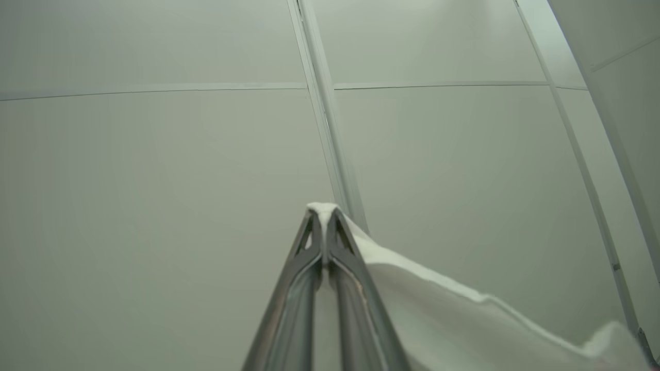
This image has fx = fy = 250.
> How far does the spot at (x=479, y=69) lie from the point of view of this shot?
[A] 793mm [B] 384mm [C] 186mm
[A]
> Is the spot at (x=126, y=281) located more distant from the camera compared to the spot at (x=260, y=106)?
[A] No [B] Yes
[A]
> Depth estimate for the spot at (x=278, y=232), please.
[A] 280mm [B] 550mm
[B]
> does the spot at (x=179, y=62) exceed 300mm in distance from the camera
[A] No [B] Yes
[B]
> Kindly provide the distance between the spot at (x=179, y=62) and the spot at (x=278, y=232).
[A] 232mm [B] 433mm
[B]
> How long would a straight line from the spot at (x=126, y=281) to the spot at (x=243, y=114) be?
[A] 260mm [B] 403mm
[B]
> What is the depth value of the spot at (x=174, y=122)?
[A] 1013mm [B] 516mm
[B]
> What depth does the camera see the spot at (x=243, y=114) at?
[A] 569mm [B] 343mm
[A]
